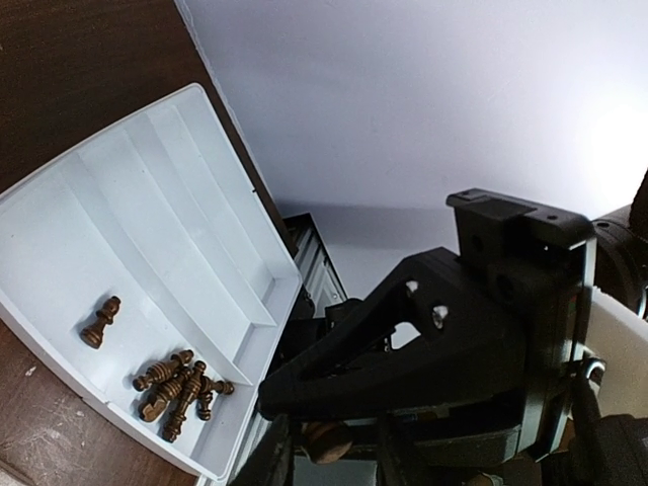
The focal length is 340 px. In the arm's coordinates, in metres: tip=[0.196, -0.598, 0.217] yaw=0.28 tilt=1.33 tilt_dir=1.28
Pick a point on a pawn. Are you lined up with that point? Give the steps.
Pawn: at (93, 333)
Where the gripper would land if lowered straight down: (336, 429)
Offset right in the picture: about 0.006 m, ignoring height (the point only appears left of the landing spot because of the viewpoint)
Offset up in the picture: about 0.046 m
Picture right, in the arm's axes = (cos(yaw), sin(yaw)) = (cos(0.28), sin(0.28)) = (0.961, 0.276)
Picture up, in the arm's axes = (-sin(yaw), cos(yaw)) = (-0.276, 0.961)
Move = offset right * picture right + offset up * picture up = 0.006 * (0.961, 0.276) + 0.046 * (-0.276, 0.961) = (-0.007, 0.046) m
Target = tip + move = (0.196, -0.598) + (-0.007, 0.046) = (0.189, -0.552) m
Length of the move = sqrt((-0.007)^2 + 0.046^2) = 0.047 m
Lined up (within 0.02 m)? 0.047 >= 0.02, so no
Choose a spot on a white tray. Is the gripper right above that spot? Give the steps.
White tray: at (147, 217)
Where the gripper would land if lowered straight down: (336, 429)
Offset right in the picture: about 0.028 m, ignoring height (the point only appears left of the landing spot because of the viewpoint)
Offset up in the picture: about 0.162 m
Picture right, in the arm's axes = (cos(yaw), sin(yaw)) = (cos(0.28), sin(0.28)) = (0.961, 0.276)
Picture up, in the arm's axes = (-sin(yaw), cos(yaw)) = (-0.276, 0.961)
Move = offset right * picture right + offset up * picture up = 0.028 * (0.961, 0.276) + 0.162 * (-0.276, 0.961) = (-0.018, 0.163) m
Target = tip + move = (0.196, -0.598) + (-0.018, 0.163) = (0.178, -0.435) m
Length of the move = sqrt((-0.018)^2 + 0.163^2) = 0.164 m
Lined up (within 0.02 m)? 0.164 >= 0.02, so no
